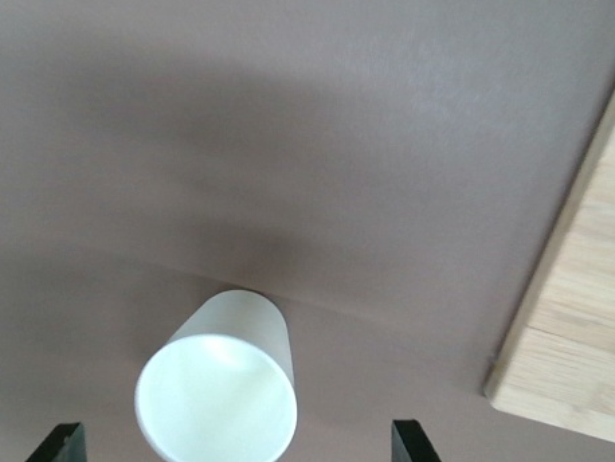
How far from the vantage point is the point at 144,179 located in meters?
0.288

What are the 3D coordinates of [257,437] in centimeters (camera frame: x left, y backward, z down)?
(2.6, -26.0, 10.5)

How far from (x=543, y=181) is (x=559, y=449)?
169mm

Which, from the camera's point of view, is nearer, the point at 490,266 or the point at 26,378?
the point at 490,266

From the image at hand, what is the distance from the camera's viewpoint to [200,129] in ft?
0.919

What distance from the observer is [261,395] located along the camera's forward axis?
0.292m

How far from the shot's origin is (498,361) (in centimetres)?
30.8

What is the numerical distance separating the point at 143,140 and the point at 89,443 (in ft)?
0.688

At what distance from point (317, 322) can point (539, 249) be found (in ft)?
0.426

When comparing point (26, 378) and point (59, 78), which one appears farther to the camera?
point (26, 378)

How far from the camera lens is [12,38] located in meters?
0.269

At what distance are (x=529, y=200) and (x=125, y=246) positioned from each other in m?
0.227

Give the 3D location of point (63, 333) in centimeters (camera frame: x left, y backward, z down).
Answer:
(15.4, -31.6, 6.5)

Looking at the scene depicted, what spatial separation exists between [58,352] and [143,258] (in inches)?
3.51

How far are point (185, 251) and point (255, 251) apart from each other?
4.1cm

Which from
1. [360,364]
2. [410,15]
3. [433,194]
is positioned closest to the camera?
[410,15]

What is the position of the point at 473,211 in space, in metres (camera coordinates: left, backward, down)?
(-0.089, -0.288, -0.010)

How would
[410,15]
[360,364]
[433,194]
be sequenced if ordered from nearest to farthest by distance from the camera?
[410,15], [433,194], [360,364]

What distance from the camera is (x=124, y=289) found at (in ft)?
1.006

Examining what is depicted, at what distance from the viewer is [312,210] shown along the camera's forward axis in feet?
0.954

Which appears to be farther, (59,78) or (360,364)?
(360,364)

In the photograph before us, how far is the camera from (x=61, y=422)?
334mm

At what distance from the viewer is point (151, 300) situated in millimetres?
308
